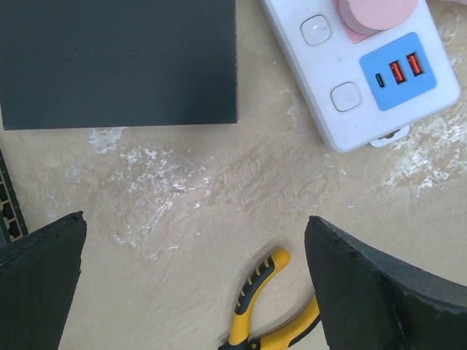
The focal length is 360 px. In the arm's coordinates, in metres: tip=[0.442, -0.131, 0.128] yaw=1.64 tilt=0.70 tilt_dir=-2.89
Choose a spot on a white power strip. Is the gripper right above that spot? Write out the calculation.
White power strip: at (365, 107)
Spot straight below the gripper: (225, 172)
Gap right in the image ≈ 0.084 m
Gap up in the image ≈ 0.047 m
Image right, in the arm's axes = (cos(yaw), sin(yaw)) = (cos(1.64), sin(1.64)) = (-0.069, 0.998)
Image up, in the arm's axes = (-sin(yaw), cos(yaw)) = (-0.998, -0.069)
Move = gap right * image right + gap up * image up = 0.084 * (-0.069, 0.998) + 0.047 * (-0.998, -0.069) = (-0.053, 0.081) m
Target = tip + move = (0.442, -0.131) + (-0.053, 0.081) = (0.389, -0.050) m
Length of the move = sqrt((-0.053)^2 + 0.081^2) = 0.097 m
Lined up (within 0.02 m)? 0.097 >= 0.02, so no
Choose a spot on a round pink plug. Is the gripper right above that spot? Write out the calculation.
Round pink plug: at (377, 1)
Spot straight below the gripper: (225, 172)
Gap right in the image ≈ 0.083 m
Gap up in the image ≈ 0.101 m
Image right, in the arm's axes = (cos(yaw), sin(yaw)) = (cos(1.64), sin(1.64)) = (-0.069, 0.998)
Image up, in the arm's axes = (-sin(yaw), cos(yaw)) = (-0.998, -0.069)
Move = gap right * image right + gap up * image up = 0.083 * (-0.069, 0.998) + 0.101 * (-0.998, -0.069) = (-0.107, 0.076) m
Target = tip + move = (0.442, -0.131) + (-0.107, 0.076) = (0.335, -0.055) m
Length of the move = sqrt((-0.107)^2 + 0.076^2) = 0.131 m
Lined up (within 0.02 m)? 0.131 >= 0.02, so no
